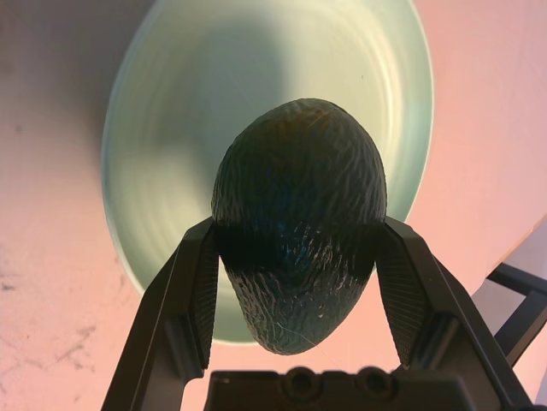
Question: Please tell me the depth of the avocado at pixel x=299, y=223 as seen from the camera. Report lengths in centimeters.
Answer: approx. 9.0 centimeters

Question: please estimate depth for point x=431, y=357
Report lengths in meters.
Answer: approx. 0.083 meters

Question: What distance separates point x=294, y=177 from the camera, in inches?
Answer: approx. 3.5 inches

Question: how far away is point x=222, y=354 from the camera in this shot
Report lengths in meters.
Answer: approx. 0.219 meters

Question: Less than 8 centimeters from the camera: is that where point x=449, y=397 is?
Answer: yep

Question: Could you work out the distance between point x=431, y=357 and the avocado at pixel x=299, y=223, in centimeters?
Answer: approx. 4.7 centimeters

